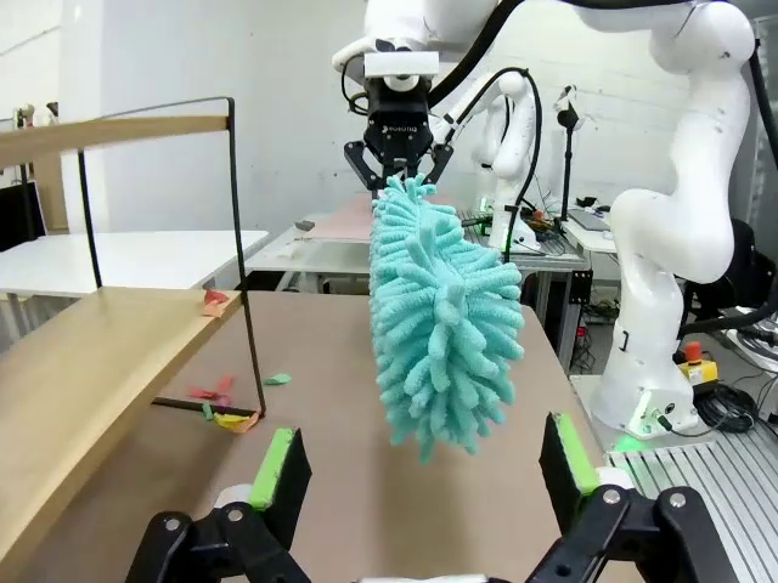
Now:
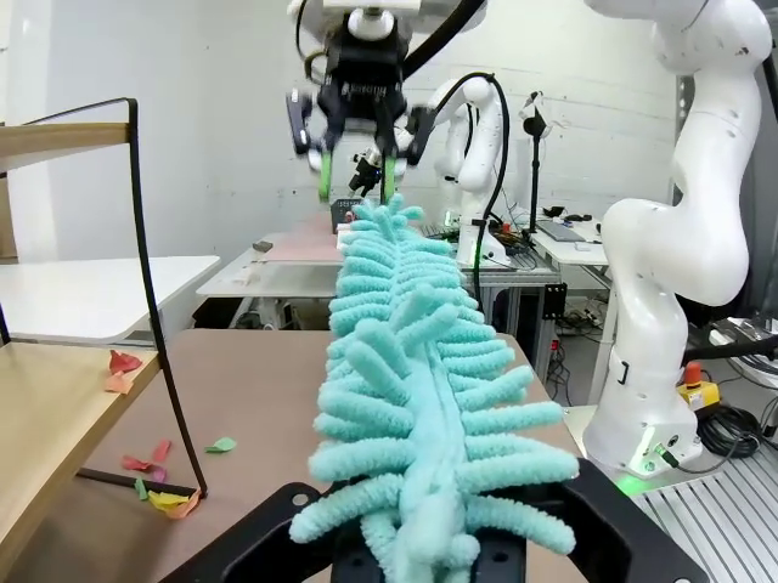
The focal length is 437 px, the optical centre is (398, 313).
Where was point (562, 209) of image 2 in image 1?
[594, 200]
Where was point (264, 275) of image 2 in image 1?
[306, 251]
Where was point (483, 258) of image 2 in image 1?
[514, 242]
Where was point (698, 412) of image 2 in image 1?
[696, 387]
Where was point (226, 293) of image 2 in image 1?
[271, 266]
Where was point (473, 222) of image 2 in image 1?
[506, 208]
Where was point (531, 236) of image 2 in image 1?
[562, 224]
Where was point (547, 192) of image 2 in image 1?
[581, 183]
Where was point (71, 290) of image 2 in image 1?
[127, 258]
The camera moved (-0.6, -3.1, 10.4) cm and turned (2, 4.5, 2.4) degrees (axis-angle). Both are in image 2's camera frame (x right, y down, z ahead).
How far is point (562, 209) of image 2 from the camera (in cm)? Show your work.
In image 1: (594, 200)
Lens distortion: too large to triangulate
Estimated depth ≈ 243.9 cm
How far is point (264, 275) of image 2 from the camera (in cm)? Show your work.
In image 1: (306, 251)
Lens distortion: small
Corrected for the turn = (306, 251) rotated by (-2, -4.5, -2.4) degrees = (268, 270)
Parallax in y = 270 - 275 = -5 px, too small to triangulate
Estimated depth ≈ 181.9 cm
